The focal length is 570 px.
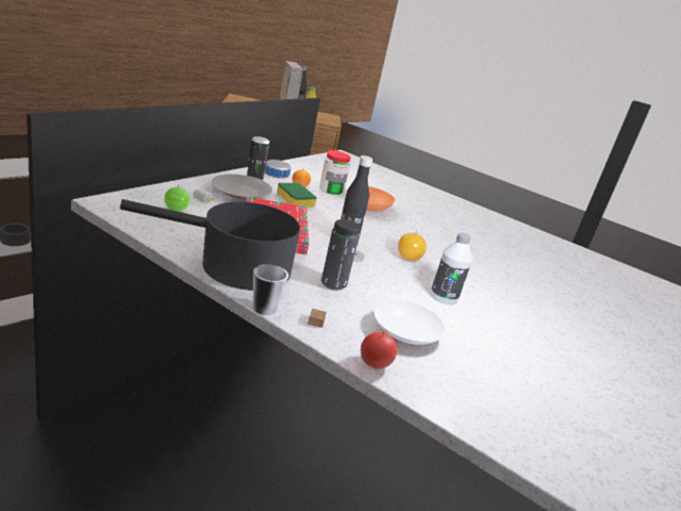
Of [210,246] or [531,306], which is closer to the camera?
[210,246]

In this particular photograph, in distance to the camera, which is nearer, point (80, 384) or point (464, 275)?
point (464, 275)

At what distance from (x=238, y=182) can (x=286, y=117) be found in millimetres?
567

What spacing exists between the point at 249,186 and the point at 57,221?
53.0cm

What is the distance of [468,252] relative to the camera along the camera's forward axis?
4.108ft

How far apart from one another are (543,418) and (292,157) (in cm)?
156.4

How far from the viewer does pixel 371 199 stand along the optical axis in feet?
5.891

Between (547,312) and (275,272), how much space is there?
68.0 centimetres

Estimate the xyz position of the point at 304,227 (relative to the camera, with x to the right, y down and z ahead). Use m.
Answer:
(-0.090, -0.071, 1.433)

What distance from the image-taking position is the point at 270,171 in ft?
5.935

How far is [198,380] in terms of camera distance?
6.904 ft

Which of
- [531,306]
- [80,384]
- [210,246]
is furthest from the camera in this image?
[80,384]

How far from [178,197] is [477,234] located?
0.887 metres

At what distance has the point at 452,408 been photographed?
96.5 centimetres

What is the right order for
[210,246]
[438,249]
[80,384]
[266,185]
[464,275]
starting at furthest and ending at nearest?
[80,384] → [266,185] → [438,249] → [464,275] → [210,246]

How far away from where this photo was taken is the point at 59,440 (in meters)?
1.738

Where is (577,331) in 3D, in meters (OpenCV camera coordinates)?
(0.544, 0.175, 1.305)

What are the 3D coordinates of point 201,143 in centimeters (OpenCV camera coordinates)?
(-45.4, -36.7, 185.5)

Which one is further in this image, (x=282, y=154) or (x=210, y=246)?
(x=282, y=154)

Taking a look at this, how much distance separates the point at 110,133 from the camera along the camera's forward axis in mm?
1563

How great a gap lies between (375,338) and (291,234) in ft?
1.235

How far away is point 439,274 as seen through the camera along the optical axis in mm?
1277

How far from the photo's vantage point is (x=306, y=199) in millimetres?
1633
